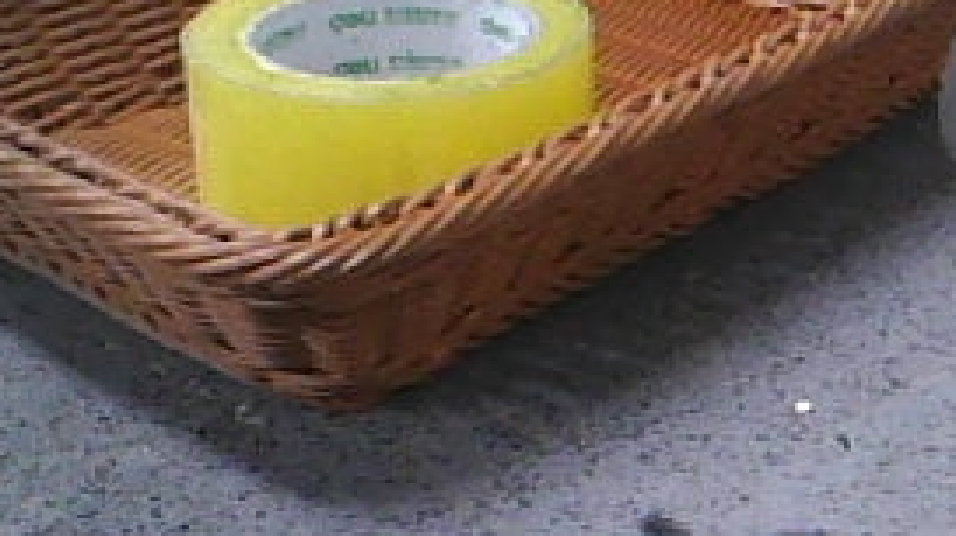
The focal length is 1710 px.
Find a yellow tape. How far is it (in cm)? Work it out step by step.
Pixel: (348, 89)
Edges: (189, 118), (590, 51)
Size in the image = sqrt((590 - 189)**2 + (118 - 51)**2) = 407 px
True size ~ 10.6 cm
Distance = focal length * true size / size in the image = 1710 * 10.6 / 407 = 44.5 cm
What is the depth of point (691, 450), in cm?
40.1
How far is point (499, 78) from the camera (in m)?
0.435
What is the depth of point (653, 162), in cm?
45.1
